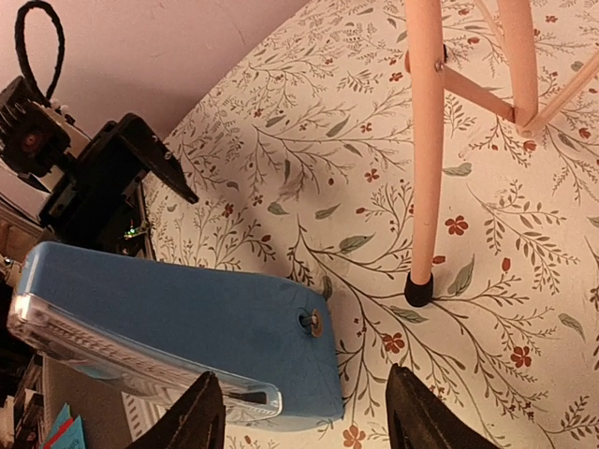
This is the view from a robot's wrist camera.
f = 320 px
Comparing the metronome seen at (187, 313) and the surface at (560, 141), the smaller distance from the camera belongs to the metronome seen at (187, 313).
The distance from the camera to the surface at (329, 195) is 29.8 cm.
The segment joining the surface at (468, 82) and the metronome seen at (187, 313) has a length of 18.0 cm.
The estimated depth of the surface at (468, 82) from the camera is 13.8 cm.
